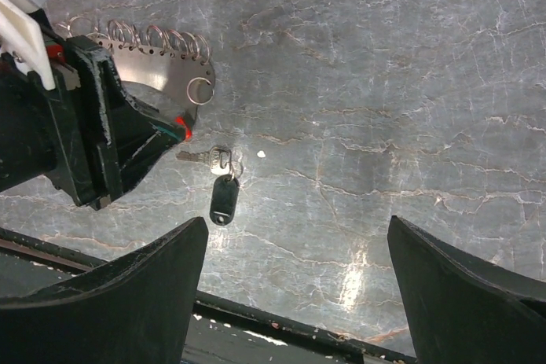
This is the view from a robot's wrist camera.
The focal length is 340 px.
With focus locked on the fob, does the black cylinder seen at (x=12, y=151) sit in front of the focus or behind the focus? in front of the focus
Rotate the picture so its left edge becomes the top. Is the black cylinder seen at (x=12, y=151) now above or below the fob? above
If the black cylinder seen at (x=12, y=151) tows the fob behind it, which way is the pair heading in the image, left or right? left
Suppose a radar at the camera lens pinged once. Would the echo off the fob arrive after the echo off the black cylinder seen at (x=12, y=151)? yes
